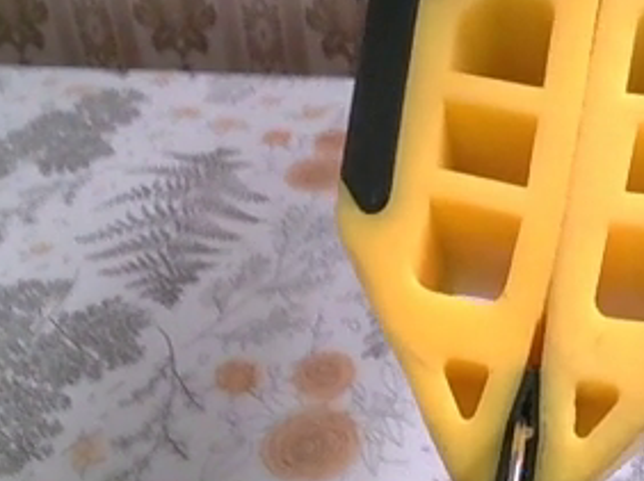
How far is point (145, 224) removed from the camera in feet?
1.71

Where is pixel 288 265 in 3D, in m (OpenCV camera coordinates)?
(-0.016, 0.013, 0.476)

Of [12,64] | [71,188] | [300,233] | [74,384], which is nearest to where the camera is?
[74,384]

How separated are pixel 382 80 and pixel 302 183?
1.453 ft

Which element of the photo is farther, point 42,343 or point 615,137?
point 42,343

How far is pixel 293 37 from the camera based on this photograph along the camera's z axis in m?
0.71

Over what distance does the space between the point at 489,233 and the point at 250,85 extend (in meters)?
0.58

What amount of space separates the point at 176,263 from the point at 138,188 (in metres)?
0.09

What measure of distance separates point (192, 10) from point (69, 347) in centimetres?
36.7

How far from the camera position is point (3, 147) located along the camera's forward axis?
61.5cm

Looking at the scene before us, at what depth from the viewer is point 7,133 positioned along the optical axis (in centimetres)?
63.4

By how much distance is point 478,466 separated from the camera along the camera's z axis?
9.5 centimetres

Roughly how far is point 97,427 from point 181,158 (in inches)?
8.96

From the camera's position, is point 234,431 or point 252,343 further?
point 252,343

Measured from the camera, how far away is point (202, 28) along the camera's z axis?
28.85 inches

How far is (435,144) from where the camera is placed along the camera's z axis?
99 mm

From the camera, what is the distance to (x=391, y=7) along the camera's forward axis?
102 millimetres

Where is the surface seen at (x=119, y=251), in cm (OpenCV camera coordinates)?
(-10.6, 0.6, 50.3)

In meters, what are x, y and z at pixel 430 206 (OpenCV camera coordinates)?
(0.012, -0.004, 0.099)

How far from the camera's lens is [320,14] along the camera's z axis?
27.43 inches

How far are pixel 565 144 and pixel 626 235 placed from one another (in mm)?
12

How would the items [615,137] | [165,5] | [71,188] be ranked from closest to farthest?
[615,137]
[71,188]
[165,5]

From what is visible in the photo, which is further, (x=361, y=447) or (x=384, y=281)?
(x=361, y=447)
